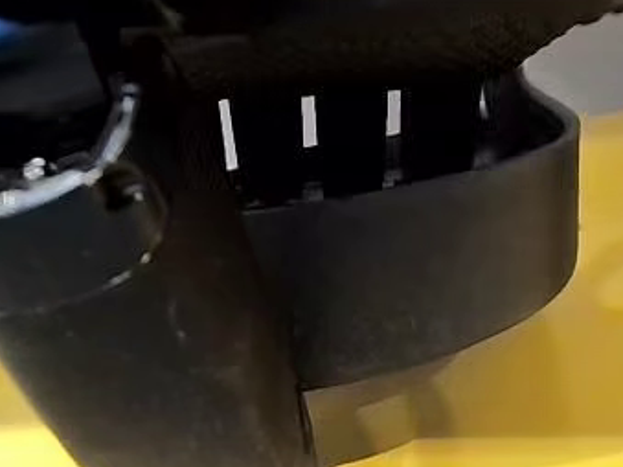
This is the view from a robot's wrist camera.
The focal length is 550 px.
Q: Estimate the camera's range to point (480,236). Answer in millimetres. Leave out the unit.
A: 81
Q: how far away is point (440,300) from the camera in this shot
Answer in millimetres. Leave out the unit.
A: 80
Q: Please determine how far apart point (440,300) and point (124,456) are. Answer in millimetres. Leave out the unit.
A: 47
